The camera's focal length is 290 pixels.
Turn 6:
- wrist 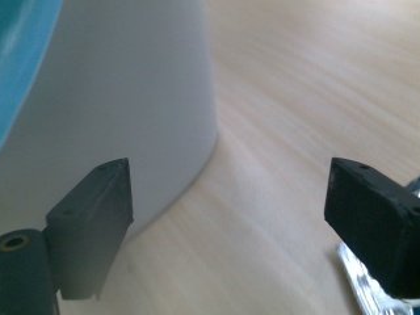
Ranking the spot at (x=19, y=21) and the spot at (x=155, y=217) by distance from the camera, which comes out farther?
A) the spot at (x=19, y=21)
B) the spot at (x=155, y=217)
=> B) the spot at (x=155, y=217)
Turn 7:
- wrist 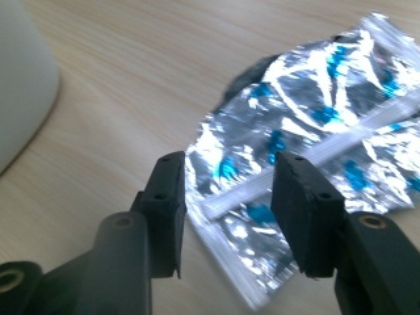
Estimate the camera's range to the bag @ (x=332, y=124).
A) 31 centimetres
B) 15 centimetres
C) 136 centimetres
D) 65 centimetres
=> B) 15 centimetres
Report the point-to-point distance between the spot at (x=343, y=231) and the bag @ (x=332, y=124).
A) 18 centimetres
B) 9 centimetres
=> B) 9 centimetres
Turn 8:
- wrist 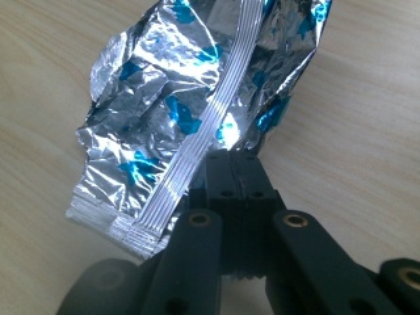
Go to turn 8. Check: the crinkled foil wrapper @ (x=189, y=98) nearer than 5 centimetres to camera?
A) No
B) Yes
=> A) No
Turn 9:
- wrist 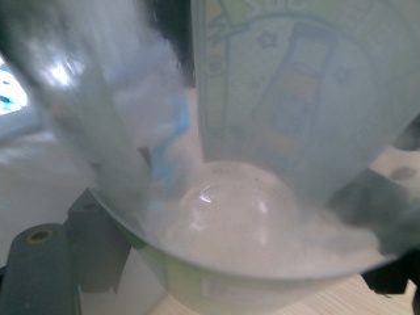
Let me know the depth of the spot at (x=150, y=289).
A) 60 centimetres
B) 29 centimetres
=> B) 29 centimetres
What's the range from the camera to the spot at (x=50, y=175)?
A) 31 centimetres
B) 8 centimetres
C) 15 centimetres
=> C) 15 centimetres
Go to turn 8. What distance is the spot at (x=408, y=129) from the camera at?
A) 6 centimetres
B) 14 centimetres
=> B) 14 centimetres
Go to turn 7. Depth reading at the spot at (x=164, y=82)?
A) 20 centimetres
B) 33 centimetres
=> A) 20 centimetres
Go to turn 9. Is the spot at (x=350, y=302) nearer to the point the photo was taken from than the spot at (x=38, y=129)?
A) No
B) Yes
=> A) No
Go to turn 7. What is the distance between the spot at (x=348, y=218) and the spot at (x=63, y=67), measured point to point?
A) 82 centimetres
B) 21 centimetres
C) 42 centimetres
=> B) 21 centimetres
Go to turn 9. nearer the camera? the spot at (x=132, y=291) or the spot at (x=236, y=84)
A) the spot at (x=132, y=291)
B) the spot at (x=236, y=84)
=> B) the spot at (x=236, y=84)
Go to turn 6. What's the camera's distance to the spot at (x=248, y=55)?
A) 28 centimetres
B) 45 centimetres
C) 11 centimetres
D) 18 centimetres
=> A) 28 centimetres
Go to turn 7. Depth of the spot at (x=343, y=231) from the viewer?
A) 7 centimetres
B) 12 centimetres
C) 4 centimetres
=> A) 7 centimetres
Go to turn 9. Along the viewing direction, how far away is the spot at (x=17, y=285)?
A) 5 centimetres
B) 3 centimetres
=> A) 5 centimetres
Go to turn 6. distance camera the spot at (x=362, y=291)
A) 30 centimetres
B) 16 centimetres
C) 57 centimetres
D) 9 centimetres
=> B) 16 centimetres
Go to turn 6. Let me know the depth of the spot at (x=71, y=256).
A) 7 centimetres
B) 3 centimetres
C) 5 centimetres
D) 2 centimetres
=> A) 7 centimetres
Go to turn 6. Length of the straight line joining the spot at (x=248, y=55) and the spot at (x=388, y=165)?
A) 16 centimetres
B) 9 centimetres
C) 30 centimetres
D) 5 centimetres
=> A) 16 centimetres
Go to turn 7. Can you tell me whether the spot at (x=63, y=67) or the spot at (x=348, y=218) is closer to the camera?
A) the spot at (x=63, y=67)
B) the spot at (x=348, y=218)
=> B) the spot at (x=348, y=218)
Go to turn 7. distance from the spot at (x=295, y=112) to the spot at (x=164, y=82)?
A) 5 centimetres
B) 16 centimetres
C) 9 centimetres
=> C) 9 centimetres
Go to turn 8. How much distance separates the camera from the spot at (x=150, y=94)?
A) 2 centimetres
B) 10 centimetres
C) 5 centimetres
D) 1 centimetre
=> B) 10 centimetres
